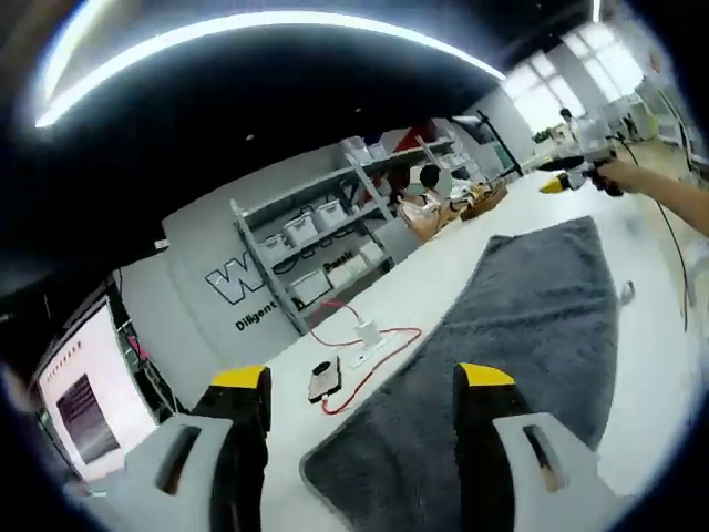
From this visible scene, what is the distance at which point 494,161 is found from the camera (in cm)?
407.1

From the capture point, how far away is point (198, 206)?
2.333 m

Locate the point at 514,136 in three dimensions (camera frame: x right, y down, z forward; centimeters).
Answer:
(363.8, -298.0, 394.6)

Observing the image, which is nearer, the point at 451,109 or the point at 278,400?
the point at 278,400

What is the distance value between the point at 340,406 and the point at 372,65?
3.124 metres

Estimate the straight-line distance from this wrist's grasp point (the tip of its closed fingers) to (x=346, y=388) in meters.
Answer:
0.348

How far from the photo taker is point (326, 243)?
2.992 meters

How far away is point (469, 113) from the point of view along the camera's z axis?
4.601 meters

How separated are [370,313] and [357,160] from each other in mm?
2471

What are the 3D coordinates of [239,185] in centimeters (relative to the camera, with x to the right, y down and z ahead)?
(-153.6, -102.3, 263.1)

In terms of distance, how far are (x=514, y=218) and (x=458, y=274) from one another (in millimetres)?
372

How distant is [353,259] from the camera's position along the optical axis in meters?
2.689

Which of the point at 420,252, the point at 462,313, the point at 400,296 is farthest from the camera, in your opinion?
the point at 420,252

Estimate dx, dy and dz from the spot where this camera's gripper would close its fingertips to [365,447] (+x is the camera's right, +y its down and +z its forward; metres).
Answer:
(0.011, 0.181, 0.106)

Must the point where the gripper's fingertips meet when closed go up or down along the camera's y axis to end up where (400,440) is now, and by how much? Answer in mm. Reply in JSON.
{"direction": "down", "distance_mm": 158}

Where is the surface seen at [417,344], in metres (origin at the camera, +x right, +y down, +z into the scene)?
(0.113, 0.153, 0.425)

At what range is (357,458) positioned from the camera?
21.6cm

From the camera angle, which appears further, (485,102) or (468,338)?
(485,102)

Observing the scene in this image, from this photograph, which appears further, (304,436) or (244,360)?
(244,360)

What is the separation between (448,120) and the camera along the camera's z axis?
4.695m

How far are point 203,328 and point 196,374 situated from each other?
52.2cm

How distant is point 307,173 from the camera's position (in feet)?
10.116

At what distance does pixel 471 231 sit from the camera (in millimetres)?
987

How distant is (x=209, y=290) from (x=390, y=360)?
2.489 m

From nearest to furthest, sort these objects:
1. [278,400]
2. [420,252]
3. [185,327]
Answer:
1. [278,400]
2. [420,252]
3. [185,327]

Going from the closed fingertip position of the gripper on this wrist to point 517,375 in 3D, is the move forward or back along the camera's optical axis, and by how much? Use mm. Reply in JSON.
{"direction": "forward", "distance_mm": 76}

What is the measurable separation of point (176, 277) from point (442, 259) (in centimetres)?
265.4
